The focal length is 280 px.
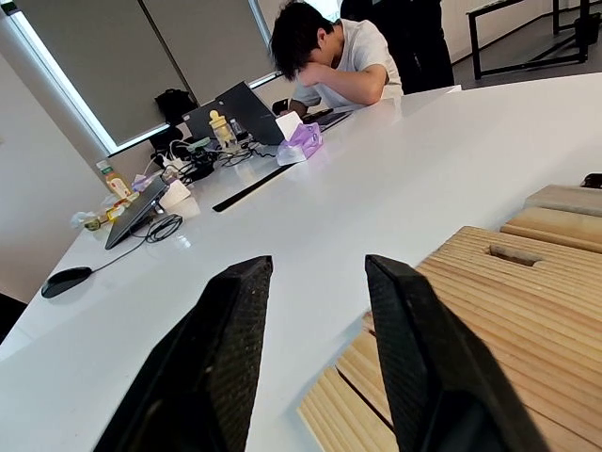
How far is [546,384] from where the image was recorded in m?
0.140

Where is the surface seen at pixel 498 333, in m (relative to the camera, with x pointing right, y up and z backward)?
(0.111, -0.053, -0.169)

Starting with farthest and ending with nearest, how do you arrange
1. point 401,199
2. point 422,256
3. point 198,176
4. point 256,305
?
point 198,176
point 401,199
point 422,256
point 256,305

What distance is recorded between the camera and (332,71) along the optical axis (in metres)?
0.929

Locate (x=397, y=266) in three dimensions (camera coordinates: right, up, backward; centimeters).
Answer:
(2.5, -0.7, -8.2)

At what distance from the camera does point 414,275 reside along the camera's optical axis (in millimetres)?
74

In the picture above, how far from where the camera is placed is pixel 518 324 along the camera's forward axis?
16.9 cm

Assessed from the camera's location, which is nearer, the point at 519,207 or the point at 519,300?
the point at 519,300

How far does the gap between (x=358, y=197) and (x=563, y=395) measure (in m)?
0.345

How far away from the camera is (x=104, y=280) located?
58.5 cm

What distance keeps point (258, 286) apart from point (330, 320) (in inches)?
7.51

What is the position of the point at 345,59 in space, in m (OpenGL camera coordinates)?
(0.126, 0.647, -1.004)

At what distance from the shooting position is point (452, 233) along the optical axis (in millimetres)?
298

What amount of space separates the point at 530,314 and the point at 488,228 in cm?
13.2

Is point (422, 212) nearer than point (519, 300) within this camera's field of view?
No

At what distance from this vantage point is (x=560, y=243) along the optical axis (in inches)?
8.33

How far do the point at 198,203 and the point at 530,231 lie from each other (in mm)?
747

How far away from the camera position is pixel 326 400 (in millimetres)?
186

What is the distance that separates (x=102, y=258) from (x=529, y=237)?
848mm

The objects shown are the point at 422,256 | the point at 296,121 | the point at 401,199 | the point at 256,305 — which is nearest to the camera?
the point at 256,305

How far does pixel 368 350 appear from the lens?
199 millimetres

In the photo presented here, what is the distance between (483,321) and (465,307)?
0.015 metres

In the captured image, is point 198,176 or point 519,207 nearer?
point 519,207
